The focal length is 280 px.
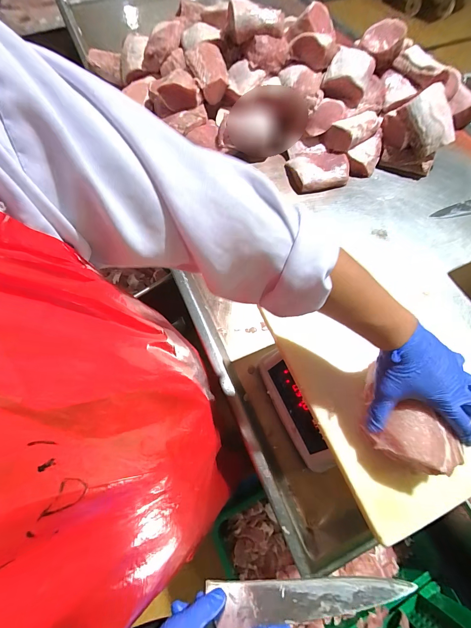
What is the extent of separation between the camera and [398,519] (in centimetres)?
35.0

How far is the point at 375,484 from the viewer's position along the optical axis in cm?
36.8

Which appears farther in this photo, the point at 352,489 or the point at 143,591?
the point at 352,489

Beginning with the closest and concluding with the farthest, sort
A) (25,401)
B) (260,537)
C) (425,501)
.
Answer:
(25,401) → (425,501) → (260,537)

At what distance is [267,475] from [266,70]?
1107 mm

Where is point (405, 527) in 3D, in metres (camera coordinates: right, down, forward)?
(0.207, 0.261, 0.347)

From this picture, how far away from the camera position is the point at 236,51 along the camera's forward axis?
92.0cm

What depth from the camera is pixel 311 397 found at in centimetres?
41.9

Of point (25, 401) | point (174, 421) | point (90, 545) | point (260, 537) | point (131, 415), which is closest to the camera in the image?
point (25, 401)

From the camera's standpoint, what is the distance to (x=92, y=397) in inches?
7.88

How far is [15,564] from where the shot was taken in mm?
146

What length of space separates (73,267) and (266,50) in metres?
1.02

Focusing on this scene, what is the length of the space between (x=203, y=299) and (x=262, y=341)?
0.573 feet

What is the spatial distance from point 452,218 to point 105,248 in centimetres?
93.2

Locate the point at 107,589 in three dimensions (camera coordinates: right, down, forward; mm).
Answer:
(-91, 197, 203)

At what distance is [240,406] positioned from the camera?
556 millimetres

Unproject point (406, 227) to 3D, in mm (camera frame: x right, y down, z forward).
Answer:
(468, -238, 777)

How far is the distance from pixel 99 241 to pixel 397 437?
38.5 centimetres

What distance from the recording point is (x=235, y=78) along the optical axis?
0.89 m

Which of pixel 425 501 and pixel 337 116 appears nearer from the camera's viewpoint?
pixel 425 501

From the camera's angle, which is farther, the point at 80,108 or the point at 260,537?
the point at 260,537

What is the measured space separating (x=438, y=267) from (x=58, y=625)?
2.904 feet

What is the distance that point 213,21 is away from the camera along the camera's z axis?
933 mm
